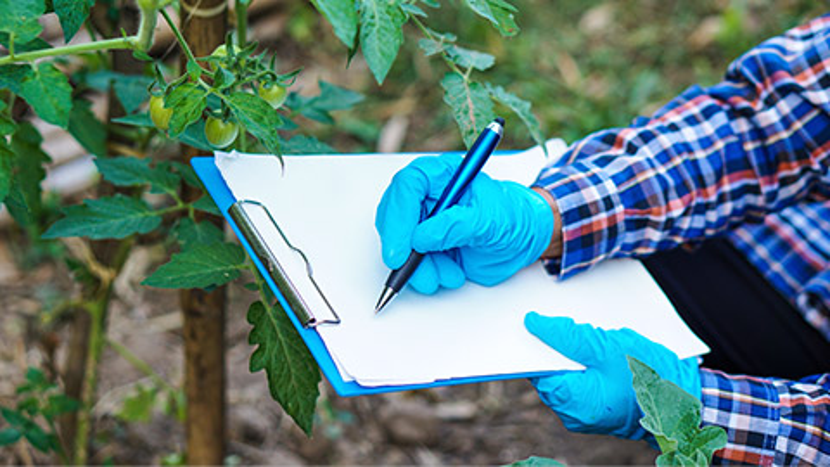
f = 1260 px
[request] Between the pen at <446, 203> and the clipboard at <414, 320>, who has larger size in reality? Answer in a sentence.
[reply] I'd go with the clipboard.
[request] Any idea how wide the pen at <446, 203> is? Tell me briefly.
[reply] About 1 cm, judging by the image.
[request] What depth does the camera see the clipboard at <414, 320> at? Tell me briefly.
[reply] Depth: 76 cm.
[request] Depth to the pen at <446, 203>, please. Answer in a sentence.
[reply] It's about 78 cm away.
